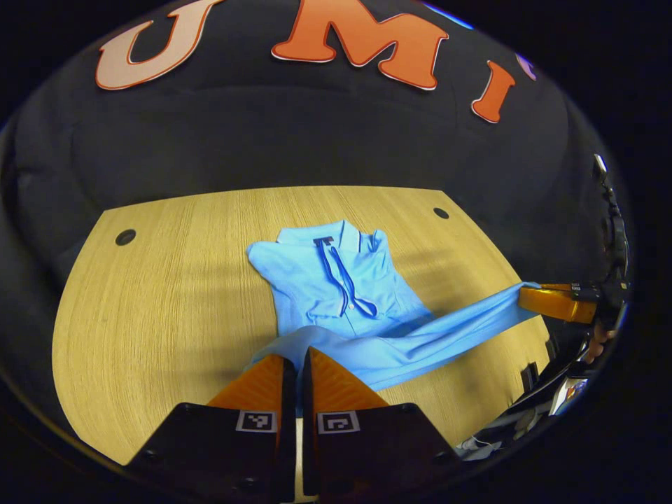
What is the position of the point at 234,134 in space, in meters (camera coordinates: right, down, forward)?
(-0.199, -0.287, 0.376)

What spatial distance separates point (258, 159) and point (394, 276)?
0.413 meters

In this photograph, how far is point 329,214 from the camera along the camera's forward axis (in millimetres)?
529

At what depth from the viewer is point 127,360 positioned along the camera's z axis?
0.173 meters

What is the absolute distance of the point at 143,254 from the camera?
1.048 feet

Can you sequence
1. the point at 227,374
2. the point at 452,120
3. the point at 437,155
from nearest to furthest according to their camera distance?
the point at 227,374, the point at 452,120, the point at 437,155

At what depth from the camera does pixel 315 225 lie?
487 millimetres

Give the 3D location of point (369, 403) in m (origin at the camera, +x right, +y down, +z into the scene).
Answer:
(0.019, 0.077, 0.080)

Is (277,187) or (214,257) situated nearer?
(214,257)

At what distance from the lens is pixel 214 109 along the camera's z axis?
12.14 inches

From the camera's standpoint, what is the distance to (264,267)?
0.350 metres

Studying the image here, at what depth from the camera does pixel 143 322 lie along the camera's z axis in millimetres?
228

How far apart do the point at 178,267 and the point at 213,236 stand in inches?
4.18

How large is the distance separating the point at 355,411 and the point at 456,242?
58.8 centimetres

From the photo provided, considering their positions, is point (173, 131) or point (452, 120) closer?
point (173, 131)

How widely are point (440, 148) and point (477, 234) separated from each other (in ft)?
1.032

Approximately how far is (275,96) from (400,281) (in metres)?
0.468

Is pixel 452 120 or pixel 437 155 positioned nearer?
pixel 452 120

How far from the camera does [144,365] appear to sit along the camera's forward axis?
0.182 metres

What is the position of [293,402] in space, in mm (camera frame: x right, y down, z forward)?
(-15, 75, 77)

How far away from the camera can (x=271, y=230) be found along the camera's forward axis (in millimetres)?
447

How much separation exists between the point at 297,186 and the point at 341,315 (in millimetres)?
433

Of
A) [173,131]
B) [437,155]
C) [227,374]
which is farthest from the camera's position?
[437,155]
